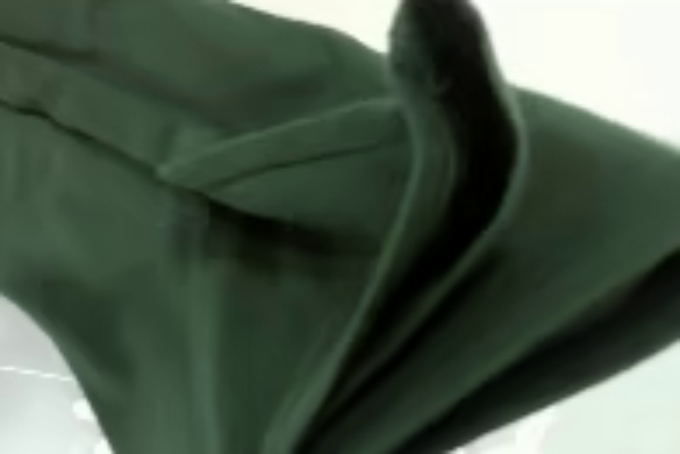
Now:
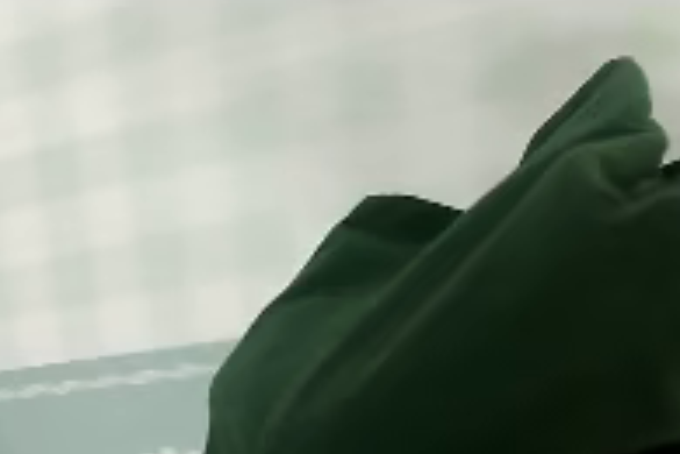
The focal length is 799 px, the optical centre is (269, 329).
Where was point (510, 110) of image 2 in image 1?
out of view
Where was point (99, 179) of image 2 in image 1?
out of view
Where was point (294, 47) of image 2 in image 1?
out of view
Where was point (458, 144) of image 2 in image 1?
out of view
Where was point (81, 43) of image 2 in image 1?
out of view
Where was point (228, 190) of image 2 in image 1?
out of view
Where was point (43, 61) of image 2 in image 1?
out of view
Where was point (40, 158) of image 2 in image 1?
out of view
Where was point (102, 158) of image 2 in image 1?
out of view
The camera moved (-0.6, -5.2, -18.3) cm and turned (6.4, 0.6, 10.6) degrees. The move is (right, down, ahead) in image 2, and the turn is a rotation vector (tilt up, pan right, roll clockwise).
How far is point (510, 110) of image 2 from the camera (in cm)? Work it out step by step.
Match in image 1: out of view, so can't triangulate
Depth by eye ≈ 46.6 cm
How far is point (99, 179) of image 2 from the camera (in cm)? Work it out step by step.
Match in image 1: out of view, so can't triangulate
Depth by eye ≈ 58.5 cm
